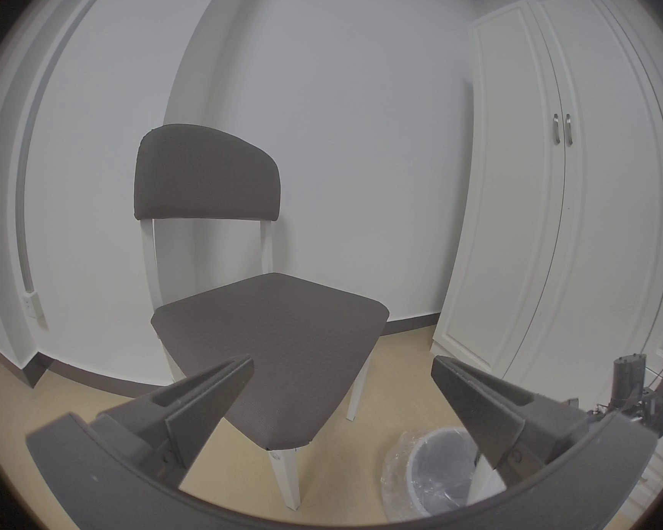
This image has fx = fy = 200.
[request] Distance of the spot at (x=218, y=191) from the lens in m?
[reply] 0.391
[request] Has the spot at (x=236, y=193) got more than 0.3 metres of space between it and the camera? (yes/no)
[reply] Yes.
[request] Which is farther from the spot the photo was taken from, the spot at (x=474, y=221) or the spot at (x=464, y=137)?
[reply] spot at (x=464, y=137)
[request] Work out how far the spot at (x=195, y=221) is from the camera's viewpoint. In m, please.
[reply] 0.613
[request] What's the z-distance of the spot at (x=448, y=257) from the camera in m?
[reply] 1.055
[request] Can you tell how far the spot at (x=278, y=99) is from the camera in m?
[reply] 0.576
